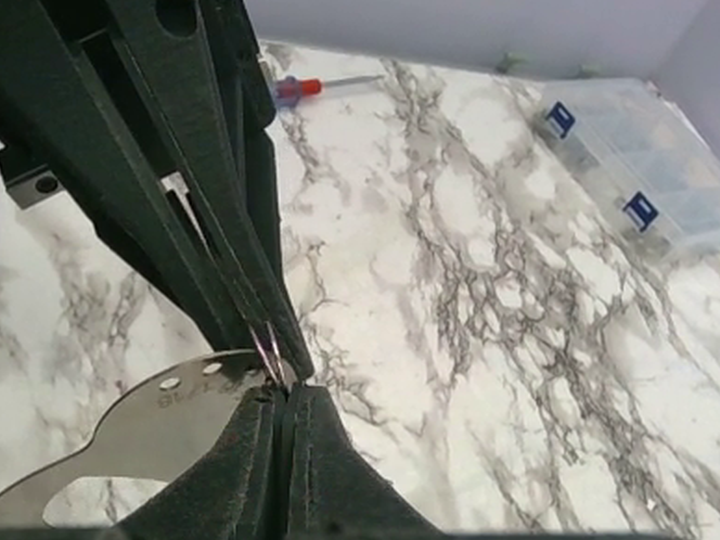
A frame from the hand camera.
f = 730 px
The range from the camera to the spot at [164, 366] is 16.4 in.
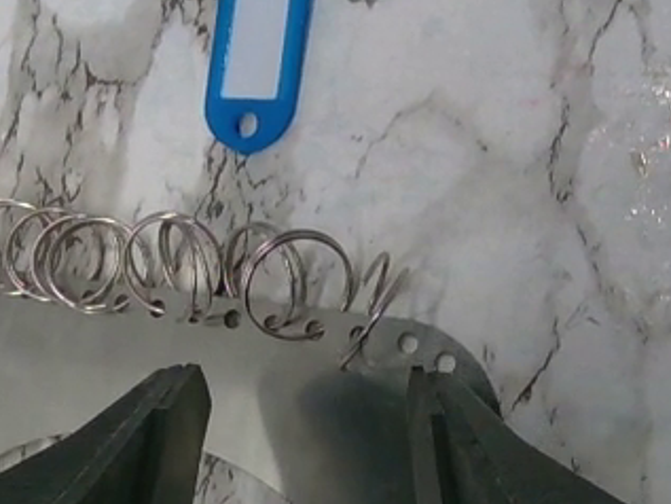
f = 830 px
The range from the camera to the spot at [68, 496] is 3.5 in.
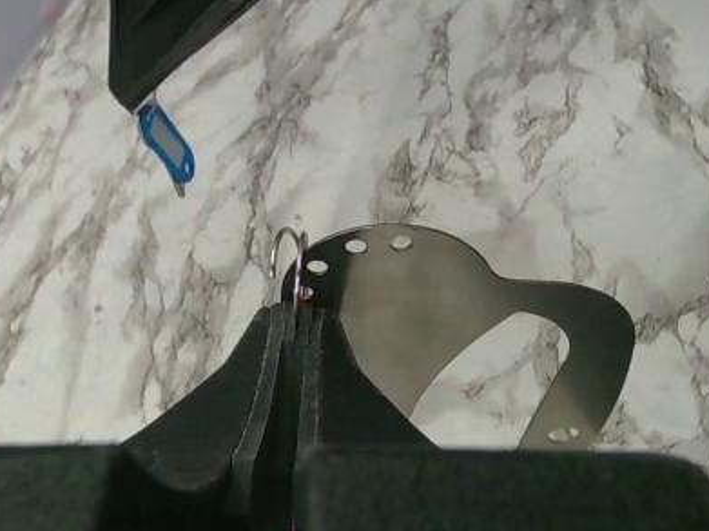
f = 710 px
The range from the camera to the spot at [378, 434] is 3.3 in.
